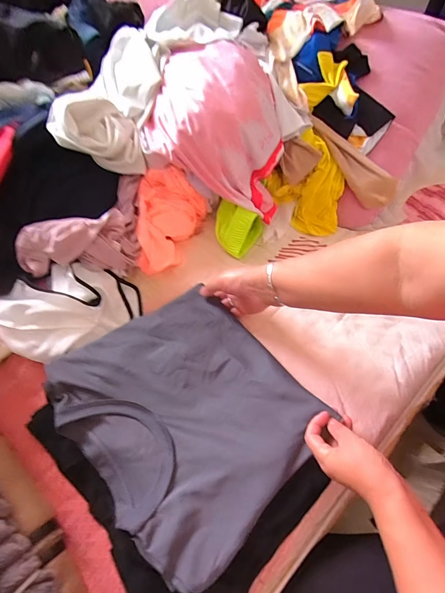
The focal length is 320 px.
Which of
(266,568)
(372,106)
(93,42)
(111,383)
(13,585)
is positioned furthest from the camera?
(93,42)

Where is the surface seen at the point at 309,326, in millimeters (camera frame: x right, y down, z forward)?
(150, 54, 540)

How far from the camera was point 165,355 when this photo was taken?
19.85 inches

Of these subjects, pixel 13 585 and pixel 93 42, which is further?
pixel 93 42

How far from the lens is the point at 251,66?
1.873 ft

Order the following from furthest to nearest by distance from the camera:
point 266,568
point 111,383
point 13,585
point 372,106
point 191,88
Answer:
point 372,106, point 191,88, point 111,383, point 266,568, point 13,585

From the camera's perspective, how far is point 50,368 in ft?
1.608

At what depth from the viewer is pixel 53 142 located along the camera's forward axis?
1.796ft

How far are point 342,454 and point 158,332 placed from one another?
31.5 cm

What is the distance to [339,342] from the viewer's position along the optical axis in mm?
525

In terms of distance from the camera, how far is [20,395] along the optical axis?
494 millimetres

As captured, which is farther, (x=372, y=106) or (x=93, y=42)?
(x=93, y=42)

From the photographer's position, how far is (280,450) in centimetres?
42.0

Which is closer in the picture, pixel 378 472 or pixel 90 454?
pixel 378 472

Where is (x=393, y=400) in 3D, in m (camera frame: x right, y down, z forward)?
(0.267, 0.164, 0.478)

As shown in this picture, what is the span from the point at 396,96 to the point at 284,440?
66.9 centimetres

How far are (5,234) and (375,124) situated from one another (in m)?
0.691

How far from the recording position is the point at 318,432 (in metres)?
0.412

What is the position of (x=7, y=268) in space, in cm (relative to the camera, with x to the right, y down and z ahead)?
(-38.3, -4.5, 59.6)

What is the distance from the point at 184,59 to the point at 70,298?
0.441 m

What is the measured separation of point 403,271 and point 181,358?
0.333 m

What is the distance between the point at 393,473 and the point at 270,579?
0.219 meters

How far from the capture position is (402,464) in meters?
0.844
